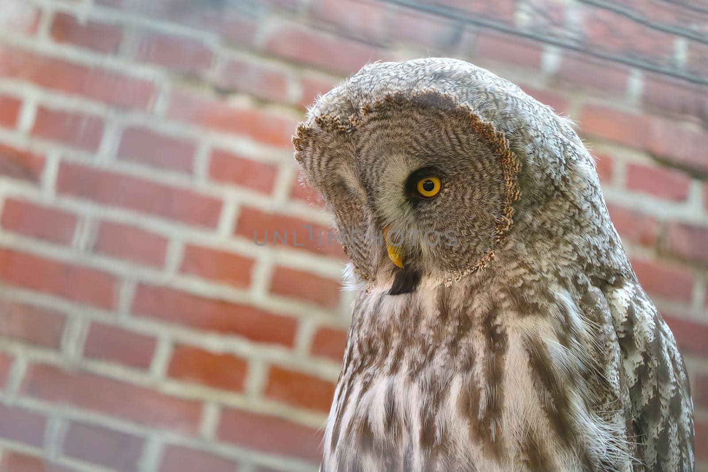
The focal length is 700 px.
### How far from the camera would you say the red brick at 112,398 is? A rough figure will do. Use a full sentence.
The estimated depth of the red brick at 112,398 from the camera is 84 centimetres.

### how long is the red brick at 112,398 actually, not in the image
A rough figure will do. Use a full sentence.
The maximum extent of the red brick at 112,398 is roughly 22 centimetres.

